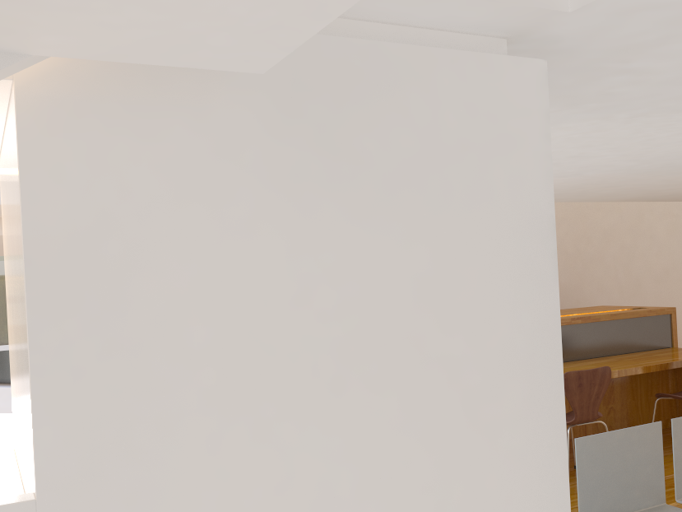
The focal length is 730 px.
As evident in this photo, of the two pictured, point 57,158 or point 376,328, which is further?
point 376,328

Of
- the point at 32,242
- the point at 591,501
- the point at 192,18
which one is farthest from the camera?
the point at 591,501

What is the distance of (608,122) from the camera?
1.19 m

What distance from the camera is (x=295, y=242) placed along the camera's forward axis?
58 centimetres

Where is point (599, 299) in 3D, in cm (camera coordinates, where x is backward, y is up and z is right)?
(-826, -49, 294)

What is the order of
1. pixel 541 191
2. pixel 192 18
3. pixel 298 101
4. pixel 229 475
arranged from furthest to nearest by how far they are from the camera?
pixel 541 191 > pixel 298 101 > pixel 229 475 > pixel 192 18

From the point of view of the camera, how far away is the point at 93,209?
0.51 metres

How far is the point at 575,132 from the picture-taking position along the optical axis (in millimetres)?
1269

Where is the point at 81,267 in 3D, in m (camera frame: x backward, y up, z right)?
(-0.51, -0.01, -0.18)

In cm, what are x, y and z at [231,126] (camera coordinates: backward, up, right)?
(-56, 10, -8)

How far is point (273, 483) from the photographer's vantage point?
0.56 metres

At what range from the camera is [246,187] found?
1.84ft

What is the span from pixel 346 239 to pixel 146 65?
202mm

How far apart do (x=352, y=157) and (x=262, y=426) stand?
228 millimetres

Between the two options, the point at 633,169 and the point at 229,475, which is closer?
the point at 229,475

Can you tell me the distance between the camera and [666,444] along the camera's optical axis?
5055 mm

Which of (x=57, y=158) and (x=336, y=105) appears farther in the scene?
(x=336, y=105)

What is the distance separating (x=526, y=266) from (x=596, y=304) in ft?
26.6

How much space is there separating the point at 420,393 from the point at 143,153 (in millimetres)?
300

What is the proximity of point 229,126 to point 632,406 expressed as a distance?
5478 millimetres

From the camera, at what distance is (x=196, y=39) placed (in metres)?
0.44

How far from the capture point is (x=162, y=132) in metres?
0.54

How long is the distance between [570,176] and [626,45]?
1204 millimetres
